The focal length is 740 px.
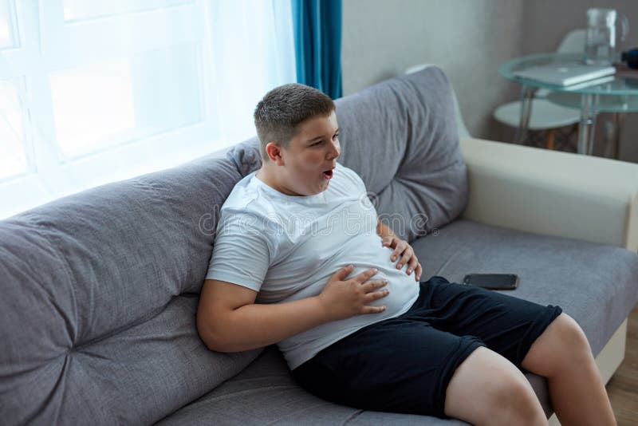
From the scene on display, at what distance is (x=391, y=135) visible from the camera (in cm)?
238

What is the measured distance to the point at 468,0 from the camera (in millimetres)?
3475

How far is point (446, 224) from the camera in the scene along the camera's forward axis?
258cm

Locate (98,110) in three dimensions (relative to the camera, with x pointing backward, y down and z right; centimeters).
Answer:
(-211, -29, -63)

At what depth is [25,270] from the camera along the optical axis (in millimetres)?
1418

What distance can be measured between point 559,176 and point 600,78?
738 mm

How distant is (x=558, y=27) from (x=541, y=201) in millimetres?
1806

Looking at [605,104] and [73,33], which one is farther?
[605,104]

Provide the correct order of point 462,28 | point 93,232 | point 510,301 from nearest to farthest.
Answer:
point 93,232, point 510,301, point 462,28

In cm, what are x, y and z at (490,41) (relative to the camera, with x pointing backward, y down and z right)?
(-376, -86, 86)

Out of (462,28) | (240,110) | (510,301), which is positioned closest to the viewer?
(510,301)

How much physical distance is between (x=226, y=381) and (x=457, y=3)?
2305 mm

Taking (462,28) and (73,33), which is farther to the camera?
(462,28)

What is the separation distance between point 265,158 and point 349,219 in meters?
0.27

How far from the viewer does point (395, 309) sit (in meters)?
1.78

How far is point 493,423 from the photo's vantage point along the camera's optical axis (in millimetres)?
1516

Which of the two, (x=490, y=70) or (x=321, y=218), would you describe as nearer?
(x=321, y=218)

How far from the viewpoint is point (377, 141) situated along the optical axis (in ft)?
7.57

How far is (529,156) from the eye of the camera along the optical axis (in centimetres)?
258

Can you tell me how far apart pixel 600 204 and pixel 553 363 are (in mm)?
772

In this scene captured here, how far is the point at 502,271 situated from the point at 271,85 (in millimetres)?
958

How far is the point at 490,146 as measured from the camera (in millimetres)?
2697

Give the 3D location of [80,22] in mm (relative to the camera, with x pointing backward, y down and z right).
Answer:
(-1951, -499, -625)
